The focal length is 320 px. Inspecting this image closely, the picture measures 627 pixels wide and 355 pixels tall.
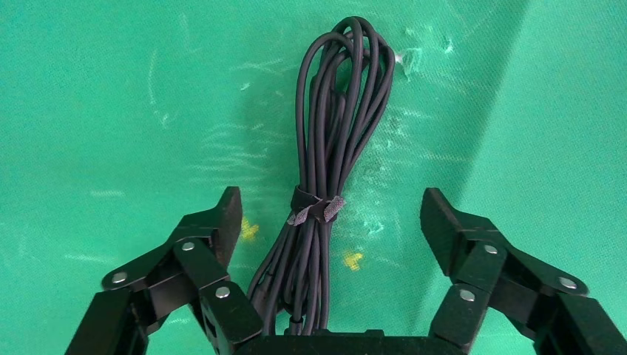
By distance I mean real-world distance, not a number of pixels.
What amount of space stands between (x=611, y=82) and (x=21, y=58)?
318 mm

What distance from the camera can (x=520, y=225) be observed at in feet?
0.608

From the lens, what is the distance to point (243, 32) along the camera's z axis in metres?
0.169

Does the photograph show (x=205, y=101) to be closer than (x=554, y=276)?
No

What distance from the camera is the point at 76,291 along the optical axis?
194mm

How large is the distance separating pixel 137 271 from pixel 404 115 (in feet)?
0.473

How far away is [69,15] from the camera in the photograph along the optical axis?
168 millimetres

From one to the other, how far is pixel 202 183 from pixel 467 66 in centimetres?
15.9

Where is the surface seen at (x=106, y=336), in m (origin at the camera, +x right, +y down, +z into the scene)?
(-0.050, 0.038, 0.077)

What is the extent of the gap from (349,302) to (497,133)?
129 mm

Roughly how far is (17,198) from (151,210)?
3.07 inches

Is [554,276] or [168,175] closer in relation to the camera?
[554,276]

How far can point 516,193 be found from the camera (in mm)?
182

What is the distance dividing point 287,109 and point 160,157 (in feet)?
0.253

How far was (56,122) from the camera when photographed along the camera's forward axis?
17.8cm

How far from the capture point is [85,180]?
18.3cm

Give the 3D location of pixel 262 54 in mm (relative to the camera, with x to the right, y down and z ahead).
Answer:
(-27, -68, 171)

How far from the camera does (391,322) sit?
0.196 meters

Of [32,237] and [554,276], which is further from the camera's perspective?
[32,237]

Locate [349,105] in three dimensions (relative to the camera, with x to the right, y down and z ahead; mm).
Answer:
(17, -36, 153)

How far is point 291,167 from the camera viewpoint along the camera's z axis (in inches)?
7.10
